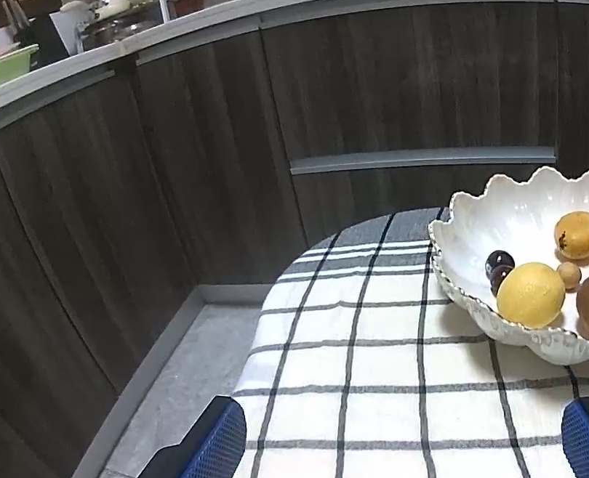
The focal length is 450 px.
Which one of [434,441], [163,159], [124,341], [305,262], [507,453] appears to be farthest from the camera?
[163,159]

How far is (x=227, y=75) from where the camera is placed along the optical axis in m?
0.955

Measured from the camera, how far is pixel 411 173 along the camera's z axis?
3.064 feet

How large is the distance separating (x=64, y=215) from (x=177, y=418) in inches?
21.11

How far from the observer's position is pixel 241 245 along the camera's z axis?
1.194 meters

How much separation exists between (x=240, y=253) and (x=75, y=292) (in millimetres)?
469

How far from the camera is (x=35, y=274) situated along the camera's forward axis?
790mm

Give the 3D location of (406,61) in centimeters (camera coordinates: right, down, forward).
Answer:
(20.4, -35.6, 82.0)

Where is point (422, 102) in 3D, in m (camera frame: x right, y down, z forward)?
(0.248, -0.280, 0.850)

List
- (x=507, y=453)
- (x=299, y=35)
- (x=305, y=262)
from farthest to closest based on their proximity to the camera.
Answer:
(x=299, y=35) → (x=305, y=262) → (x=507, y=453)

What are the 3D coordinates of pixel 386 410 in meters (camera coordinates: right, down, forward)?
(0.065, 0.128, 0.311)

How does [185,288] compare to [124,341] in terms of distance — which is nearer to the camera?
[124,341]

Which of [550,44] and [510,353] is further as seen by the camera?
[550,44]

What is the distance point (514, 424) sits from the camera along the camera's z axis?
0.874ft

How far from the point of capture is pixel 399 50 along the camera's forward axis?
0.812 m

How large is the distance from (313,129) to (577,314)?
733mm

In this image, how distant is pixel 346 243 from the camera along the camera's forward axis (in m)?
0.542

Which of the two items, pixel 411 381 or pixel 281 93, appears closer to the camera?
pixel 411 381

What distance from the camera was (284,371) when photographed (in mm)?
376

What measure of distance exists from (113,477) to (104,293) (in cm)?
42.1

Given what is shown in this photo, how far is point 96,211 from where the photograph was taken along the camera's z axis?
96.2cm

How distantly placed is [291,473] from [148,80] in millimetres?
991

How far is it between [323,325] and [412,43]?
24.72 inches
